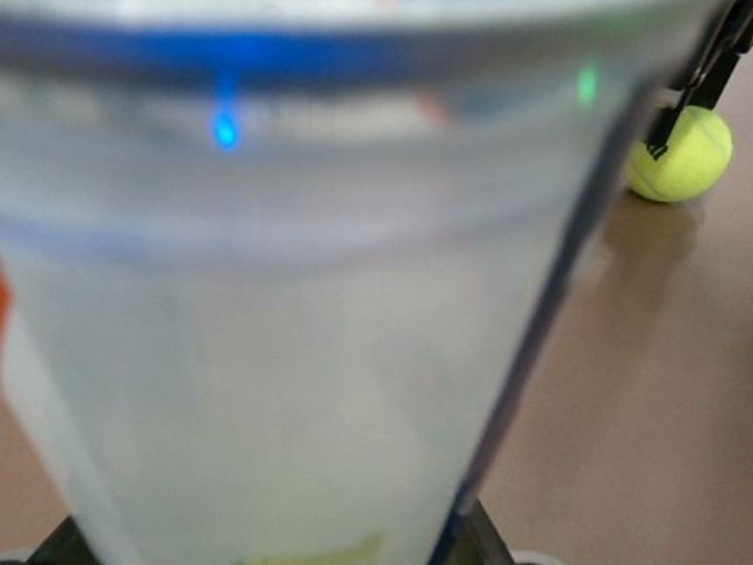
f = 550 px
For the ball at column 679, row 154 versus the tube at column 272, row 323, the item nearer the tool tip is the tube.
